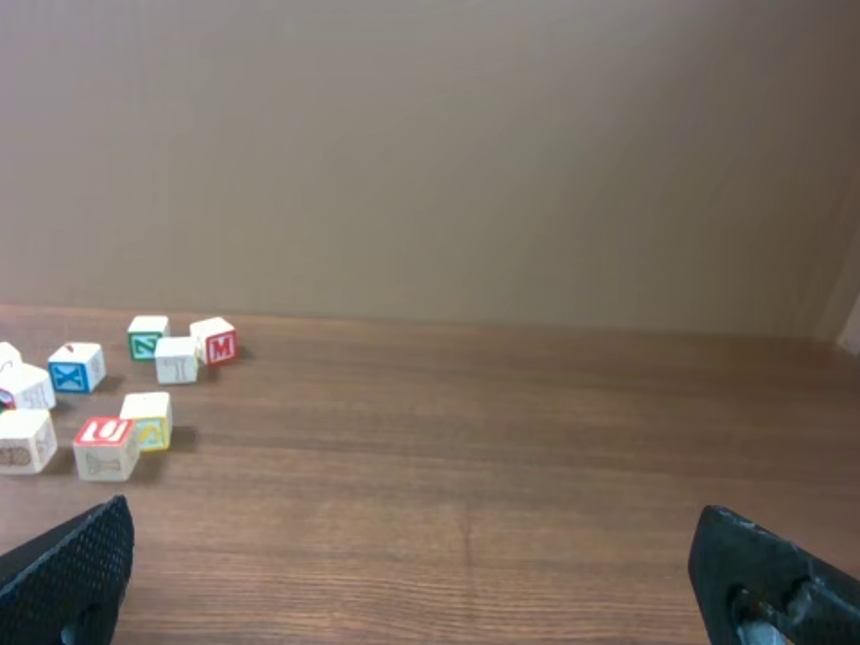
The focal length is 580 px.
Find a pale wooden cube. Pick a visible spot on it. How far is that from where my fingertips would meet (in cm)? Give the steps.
Where the fingertips would meet: at (410, 534), depth ≈ 9.5 cm
Pale wooden cube: at (20, 447), depth ≈ 36.9 cm
Forward = object depth - fingertip depth = 36.9 - 9.5 = 27.4 cm
Right of the fingertips ≈ -25.1 cm
Down from the fingertips ≈ 4.6 cm
Distance = sqrt(forward^2 + right^2 + down^2) = sqrt(27.4^2 + (-25.1)^2 + 4.6^2) = 37.4 cm
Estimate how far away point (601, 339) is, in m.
0.646
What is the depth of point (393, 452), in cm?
43.0
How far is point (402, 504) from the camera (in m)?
0.380
